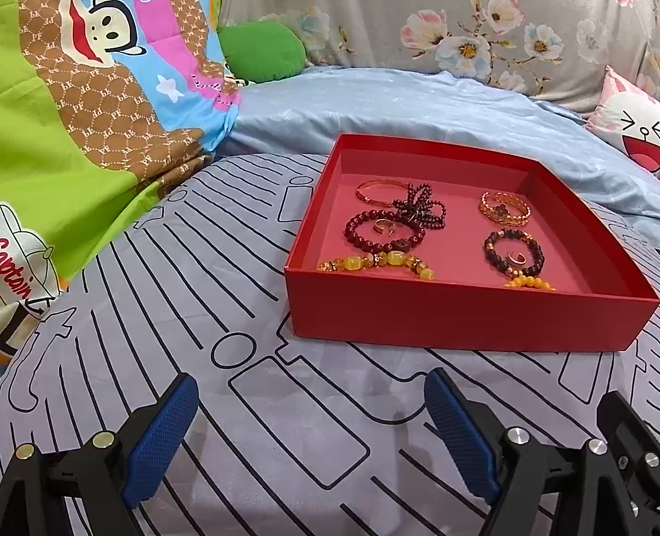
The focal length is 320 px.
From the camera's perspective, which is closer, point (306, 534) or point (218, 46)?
point (306, 534)

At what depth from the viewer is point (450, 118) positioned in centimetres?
49.5

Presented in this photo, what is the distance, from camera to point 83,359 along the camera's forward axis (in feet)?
0.49

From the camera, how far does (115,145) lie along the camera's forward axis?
1.089 feet

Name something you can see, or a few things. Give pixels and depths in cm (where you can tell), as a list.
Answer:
- thin gold bangle (373, 189)
- dark beaded knot (419, 208): 26.5 cm
- dark red bead bracelet (383, 234)
- striped grey bedspread (309, 464): 11.8 cm

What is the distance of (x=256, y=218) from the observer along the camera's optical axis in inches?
10.99

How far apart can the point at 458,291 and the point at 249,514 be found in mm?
134

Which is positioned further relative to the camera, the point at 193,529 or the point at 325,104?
the point at 325,104

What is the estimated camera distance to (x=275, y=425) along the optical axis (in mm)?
133

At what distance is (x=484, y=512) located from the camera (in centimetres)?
9.5

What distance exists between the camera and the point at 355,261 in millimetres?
214

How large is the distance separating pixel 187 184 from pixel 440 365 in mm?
341

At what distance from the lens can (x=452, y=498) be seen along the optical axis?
10.3 cm

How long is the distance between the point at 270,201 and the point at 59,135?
28.7 centimetres

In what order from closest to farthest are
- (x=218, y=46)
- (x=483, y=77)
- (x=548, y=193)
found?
(x=548, y=193) < (x=218, y=46) < (x=483, y=77)

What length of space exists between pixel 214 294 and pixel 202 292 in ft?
0.03

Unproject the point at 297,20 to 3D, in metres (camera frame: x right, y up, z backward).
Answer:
(-0.104, 0.953, -0.929)

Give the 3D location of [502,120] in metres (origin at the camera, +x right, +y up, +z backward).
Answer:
(0.375, 0.321, -0.554)
